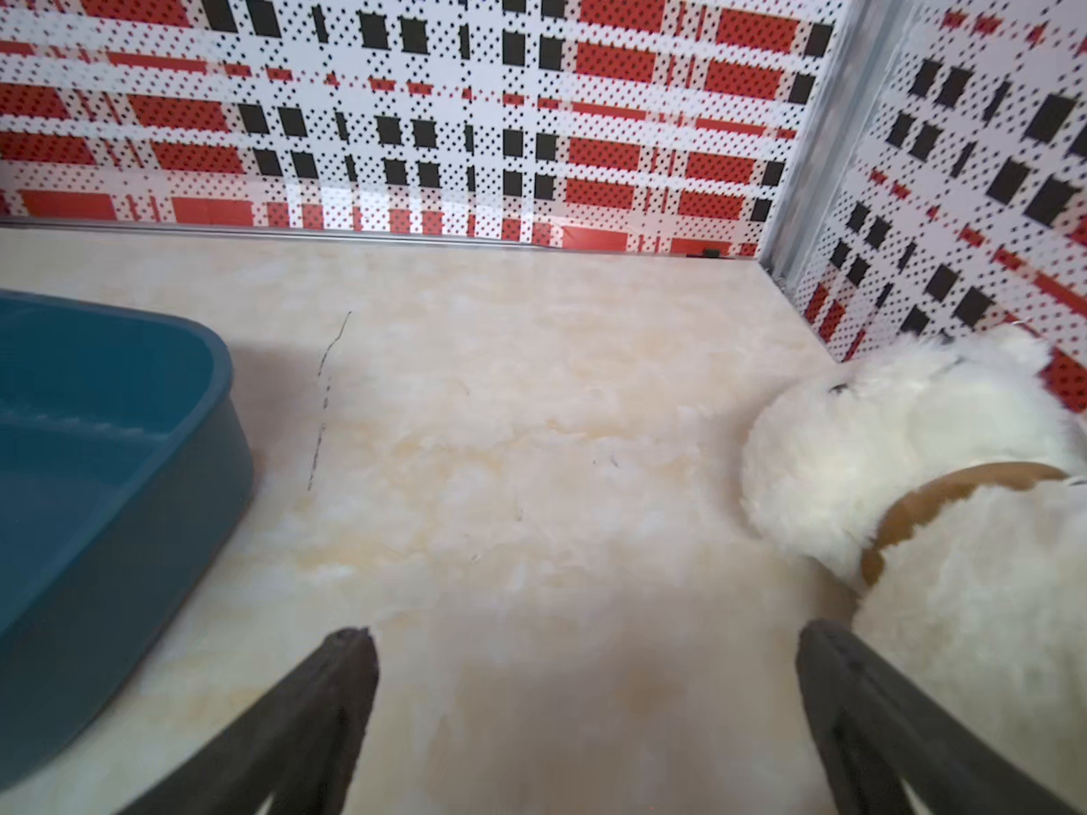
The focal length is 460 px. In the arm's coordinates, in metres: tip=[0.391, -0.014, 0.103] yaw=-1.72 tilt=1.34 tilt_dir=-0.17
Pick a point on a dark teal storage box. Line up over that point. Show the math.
Dark teal storage box: at (91, 460)
Spot straight below the gripper: (560, 788)
Offset right in the image ≈ -0.229 m
Offset up in the image ≈ 0.105 m
Image right, in the arm's axes = (cos(yaw), sin(yaw)) = (cos(-1.72), sin(-1.72)) = (-0.149, -0.989)
Image up, in the arm's axes = (-sin(yaw), cos(yaw)) = (0.989, -0.149)
Move = offset right · image right + offset up · image up = -0.229 · (-0.149, -0.989) + 0.105 · (0.989, -0.149) = (0.138, 0.211) m
Goal = tip + move = (0.391, -0.014) + (0.138, 0.211) = (0.529, 0.197) m
Length of the move = √(0.138² + 0.211²) = 0.252 m
Lined up to begin with (within 0.02 m)? 0.252 ≥ 0.02, so no
